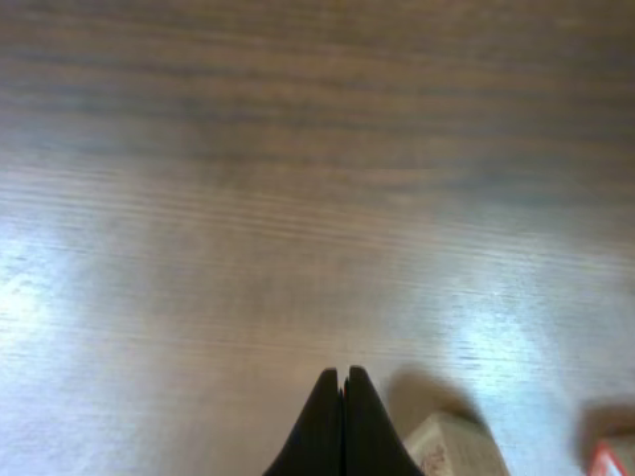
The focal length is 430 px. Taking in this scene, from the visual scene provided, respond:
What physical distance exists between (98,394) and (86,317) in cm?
3.3

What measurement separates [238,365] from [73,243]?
65mm

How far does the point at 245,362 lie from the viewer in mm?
151

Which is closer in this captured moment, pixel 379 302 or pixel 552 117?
pixel 552 117

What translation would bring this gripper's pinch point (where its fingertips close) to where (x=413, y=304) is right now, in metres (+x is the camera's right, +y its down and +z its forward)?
(0.026, -0.012, 0.046)

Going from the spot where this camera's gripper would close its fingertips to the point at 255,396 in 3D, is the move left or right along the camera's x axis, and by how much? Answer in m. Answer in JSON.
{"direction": "left", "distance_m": 0.028}

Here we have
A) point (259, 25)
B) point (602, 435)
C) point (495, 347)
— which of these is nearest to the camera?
point (259, 25)

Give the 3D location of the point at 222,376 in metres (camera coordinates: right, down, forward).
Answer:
(-0.033, 0.049, 0.154)

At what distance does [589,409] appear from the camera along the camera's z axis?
163 millimetres

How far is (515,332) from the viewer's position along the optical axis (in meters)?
0.146

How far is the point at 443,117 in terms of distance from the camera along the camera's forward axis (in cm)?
11.4

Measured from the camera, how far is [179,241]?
5.13 inches

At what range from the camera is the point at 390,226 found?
0.421ft

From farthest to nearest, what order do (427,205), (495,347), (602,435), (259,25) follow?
(602,435)
(495,347)
(427,205)
(259,25)

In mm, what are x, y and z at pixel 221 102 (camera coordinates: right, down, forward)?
(-25, -35, 113)

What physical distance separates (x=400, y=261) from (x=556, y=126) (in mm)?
59

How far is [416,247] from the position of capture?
132 millimetres

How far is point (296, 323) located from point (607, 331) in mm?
111

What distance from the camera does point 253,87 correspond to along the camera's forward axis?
0.112m

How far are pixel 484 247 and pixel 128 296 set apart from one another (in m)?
0.113

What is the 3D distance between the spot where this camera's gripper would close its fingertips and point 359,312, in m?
0.049

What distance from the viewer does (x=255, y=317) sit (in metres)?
0.143

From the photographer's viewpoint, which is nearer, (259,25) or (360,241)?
(259,25)

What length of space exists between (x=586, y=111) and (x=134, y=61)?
12.0 centimetres

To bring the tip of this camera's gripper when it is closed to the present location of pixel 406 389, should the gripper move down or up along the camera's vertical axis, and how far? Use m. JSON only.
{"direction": "down", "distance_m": 0.022}

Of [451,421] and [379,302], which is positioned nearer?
[379,302]

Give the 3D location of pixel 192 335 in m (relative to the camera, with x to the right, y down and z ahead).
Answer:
(-0.041, 0.032, 0.146)
